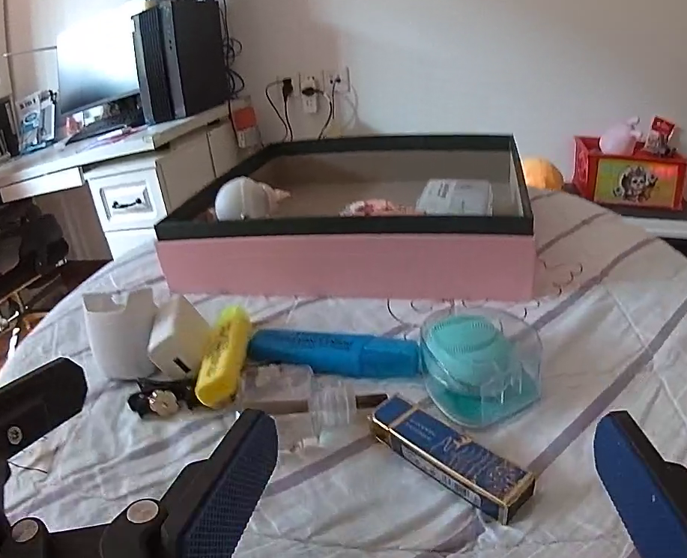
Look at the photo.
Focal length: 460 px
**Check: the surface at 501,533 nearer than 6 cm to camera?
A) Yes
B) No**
B

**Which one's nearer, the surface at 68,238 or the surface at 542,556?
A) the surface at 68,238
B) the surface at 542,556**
B

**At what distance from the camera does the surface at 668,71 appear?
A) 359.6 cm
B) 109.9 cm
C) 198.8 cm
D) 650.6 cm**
B

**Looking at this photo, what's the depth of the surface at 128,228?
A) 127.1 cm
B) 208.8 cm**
A

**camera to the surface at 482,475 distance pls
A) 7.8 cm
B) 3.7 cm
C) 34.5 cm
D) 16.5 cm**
D

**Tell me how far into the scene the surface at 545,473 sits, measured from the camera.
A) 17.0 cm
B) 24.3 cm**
A

